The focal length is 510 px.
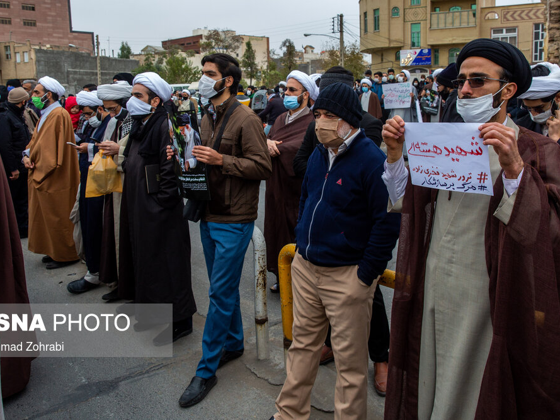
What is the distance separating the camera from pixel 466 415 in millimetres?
2233

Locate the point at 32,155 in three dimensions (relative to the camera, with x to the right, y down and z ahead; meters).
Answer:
(-3.02, -0.67, 6.11)

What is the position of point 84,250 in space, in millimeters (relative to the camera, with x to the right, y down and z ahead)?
(-2284, 477, 5864)

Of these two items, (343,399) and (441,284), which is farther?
(343,399)

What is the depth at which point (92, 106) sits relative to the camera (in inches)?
257

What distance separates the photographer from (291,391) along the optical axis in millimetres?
2866

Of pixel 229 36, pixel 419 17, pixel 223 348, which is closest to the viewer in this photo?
pixel 223 348

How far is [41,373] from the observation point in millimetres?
3870

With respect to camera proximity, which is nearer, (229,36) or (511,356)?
(511,356)

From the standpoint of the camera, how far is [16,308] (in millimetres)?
3546

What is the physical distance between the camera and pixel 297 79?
514 centimetres

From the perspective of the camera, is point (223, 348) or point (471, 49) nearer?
point (471, 49)

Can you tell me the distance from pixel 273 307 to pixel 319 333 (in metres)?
2.12

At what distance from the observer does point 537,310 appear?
1963 millimetres

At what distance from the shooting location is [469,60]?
215 centimetres

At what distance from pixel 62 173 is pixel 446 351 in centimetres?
536

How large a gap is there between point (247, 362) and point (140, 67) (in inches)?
2235

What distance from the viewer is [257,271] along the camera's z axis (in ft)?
11.8

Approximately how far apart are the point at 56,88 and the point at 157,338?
378 centimetres

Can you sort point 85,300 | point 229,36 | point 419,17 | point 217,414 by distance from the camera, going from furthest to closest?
point 229,36 → point 419,17 → point 85,300 → point 217,414

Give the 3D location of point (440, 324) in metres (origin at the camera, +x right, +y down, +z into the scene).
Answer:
(0.71, 0.51, 2.29)

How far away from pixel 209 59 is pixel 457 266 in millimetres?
2348

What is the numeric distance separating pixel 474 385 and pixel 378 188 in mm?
1026
